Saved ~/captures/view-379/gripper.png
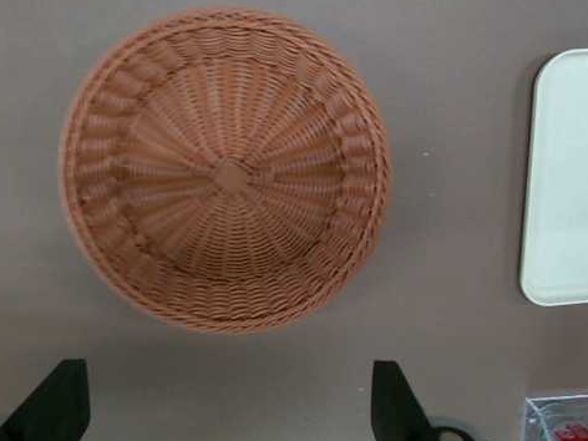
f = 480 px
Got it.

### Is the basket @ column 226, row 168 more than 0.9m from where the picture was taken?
no

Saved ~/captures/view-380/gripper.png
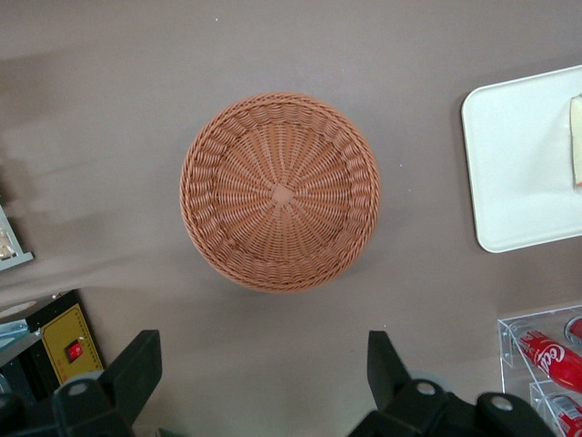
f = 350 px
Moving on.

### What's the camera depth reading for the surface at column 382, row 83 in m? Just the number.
0.540

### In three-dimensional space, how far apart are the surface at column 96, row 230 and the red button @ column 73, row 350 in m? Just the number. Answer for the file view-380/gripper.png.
0.189

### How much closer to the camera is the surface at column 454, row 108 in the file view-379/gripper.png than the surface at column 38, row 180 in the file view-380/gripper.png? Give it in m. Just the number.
0.084

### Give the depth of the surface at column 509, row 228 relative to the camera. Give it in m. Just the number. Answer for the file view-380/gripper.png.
0.581

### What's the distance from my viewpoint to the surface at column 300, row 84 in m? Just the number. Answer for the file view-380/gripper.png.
0.540

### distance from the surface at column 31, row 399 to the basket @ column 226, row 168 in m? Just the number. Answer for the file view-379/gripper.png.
0.361

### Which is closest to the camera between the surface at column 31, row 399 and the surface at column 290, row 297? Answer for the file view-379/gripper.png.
surface at column 31, row 399

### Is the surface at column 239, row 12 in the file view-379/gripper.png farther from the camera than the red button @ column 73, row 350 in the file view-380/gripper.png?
no

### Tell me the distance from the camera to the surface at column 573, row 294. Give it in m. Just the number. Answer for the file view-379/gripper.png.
0.546

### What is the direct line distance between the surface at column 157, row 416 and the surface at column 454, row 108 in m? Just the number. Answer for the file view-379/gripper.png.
0.466

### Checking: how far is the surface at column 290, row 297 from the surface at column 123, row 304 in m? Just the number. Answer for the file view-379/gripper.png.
0.184

